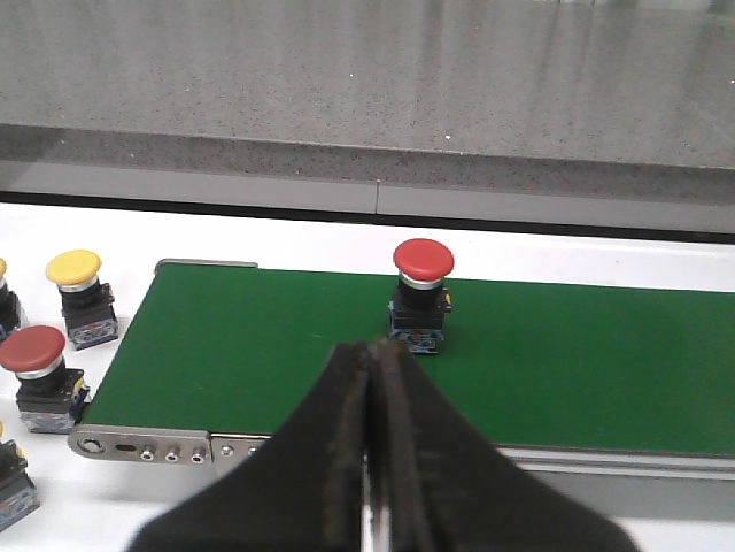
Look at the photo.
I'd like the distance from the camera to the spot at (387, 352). around 110 mm
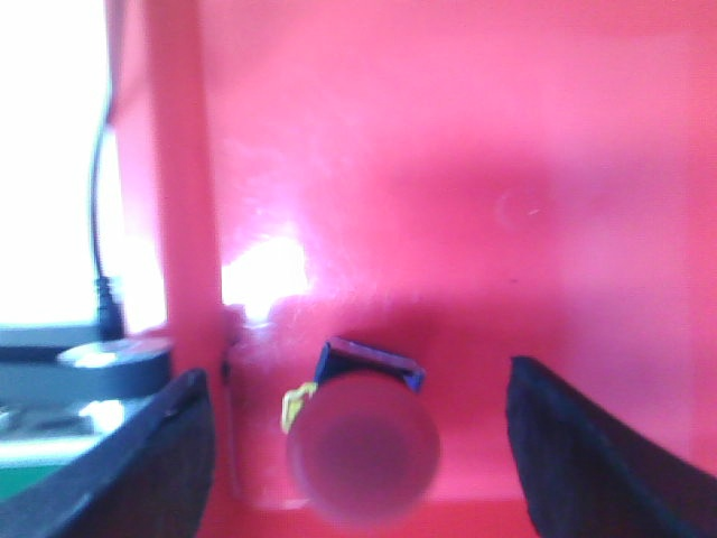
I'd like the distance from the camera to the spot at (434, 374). around 206 mm
